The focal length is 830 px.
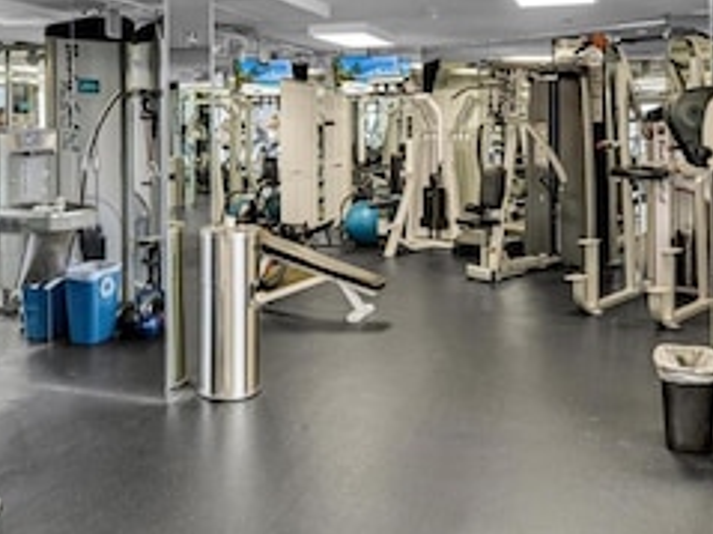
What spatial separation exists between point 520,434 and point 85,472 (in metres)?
1.89

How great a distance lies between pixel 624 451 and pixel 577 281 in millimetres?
3105

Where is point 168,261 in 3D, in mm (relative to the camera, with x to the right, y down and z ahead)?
(-979, -60, 4407)

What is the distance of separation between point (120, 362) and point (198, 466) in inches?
68.2

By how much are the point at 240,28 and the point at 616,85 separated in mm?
3478

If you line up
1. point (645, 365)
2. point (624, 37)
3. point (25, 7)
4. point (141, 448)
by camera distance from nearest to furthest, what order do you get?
point (141, 448), point (645, 365), point (25, 7), point (624, 37)

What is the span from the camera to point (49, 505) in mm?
3304

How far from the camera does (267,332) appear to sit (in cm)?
600

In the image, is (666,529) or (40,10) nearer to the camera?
(666,529)

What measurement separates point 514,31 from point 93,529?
6.83 m

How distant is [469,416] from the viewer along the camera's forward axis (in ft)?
13.9

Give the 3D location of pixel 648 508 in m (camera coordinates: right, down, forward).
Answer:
(1.07, 0.85, 3.23)

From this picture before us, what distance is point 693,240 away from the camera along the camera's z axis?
6612 mm

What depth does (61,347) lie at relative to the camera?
217 inches

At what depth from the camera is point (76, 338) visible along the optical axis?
18.3 ft

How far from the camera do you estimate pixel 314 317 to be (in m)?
6.38

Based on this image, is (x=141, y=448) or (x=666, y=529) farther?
(x=141, y=448)

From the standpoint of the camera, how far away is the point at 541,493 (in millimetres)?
3360

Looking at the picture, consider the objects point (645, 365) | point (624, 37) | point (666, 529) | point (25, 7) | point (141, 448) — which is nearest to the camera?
point (666, 529)

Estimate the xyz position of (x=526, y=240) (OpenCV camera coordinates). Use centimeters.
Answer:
(169, -32, 830)

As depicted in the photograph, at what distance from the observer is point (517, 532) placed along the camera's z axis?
306 cm

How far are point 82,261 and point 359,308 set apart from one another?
2045 mm

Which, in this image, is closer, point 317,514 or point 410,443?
point 317,514
